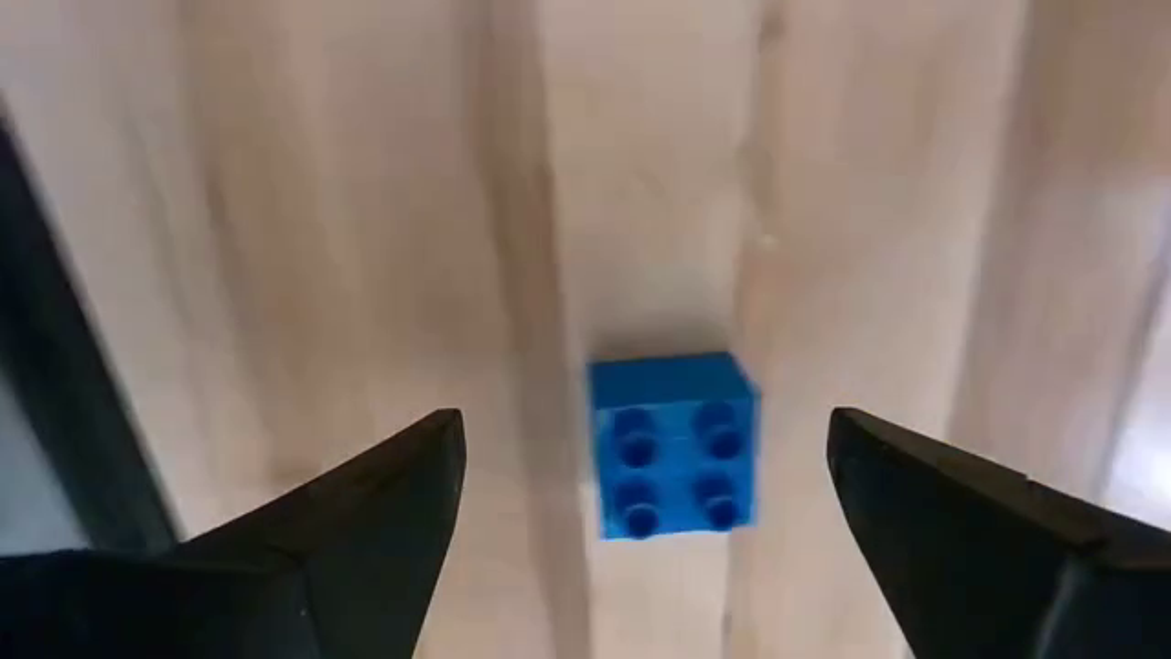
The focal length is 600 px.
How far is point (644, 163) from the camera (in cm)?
11.1
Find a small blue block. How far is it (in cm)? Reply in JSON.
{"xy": [672, 401], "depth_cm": 10.9}
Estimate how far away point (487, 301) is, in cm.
11.9
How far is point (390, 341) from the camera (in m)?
0.121
